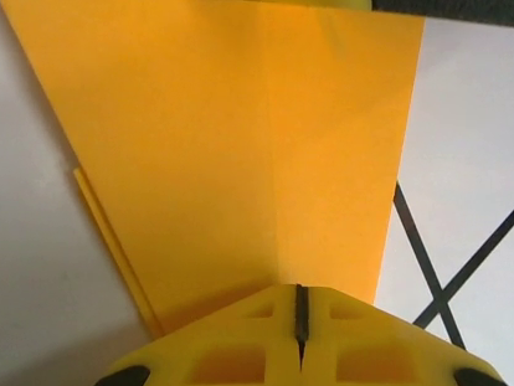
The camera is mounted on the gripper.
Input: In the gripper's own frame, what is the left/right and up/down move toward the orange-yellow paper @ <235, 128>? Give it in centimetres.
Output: Move 1.3cm to the left and 3.1cm up.
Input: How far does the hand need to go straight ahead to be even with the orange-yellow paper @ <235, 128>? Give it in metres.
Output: The orange-yellow paper @ <235, 128>: 0.017m.
